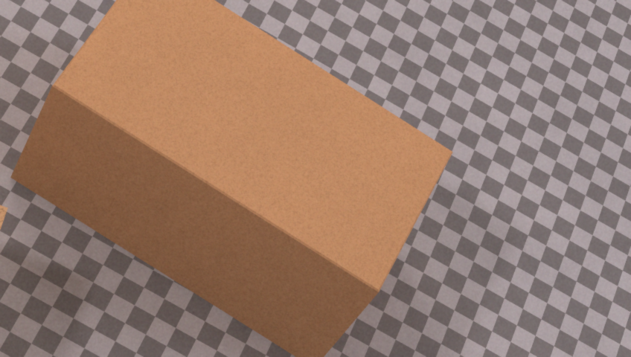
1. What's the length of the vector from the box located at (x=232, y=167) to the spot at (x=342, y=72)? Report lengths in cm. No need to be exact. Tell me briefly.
19 cm or so.
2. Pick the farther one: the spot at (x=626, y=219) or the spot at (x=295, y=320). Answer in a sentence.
The spot at (x=626, y=219) is the farther one.
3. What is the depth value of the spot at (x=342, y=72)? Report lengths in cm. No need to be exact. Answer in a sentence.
It's about 109 cm away.
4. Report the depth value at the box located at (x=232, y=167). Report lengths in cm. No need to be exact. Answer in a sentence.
It's 92 cm away.
